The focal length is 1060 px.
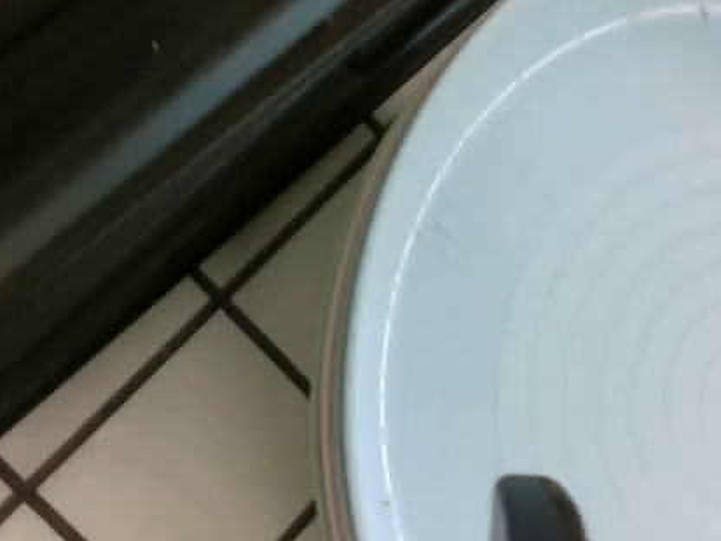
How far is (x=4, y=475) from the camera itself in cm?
18.3

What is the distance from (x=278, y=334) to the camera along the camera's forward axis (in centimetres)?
20.6

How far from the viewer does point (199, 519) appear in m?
0.193

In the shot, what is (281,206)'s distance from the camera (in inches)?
8.32

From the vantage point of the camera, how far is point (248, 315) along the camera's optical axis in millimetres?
204

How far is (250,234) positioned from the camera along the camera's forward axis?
20.7 cm

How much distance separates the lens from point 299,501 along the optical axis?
0.200m

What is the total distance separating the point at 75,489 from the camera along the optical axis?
0.186 meters

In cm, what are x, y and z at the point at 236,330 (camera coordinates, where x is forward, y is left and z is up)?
(20.3, 2.4, -1.2)

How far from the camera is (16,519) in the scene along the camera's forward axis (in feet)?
0.598
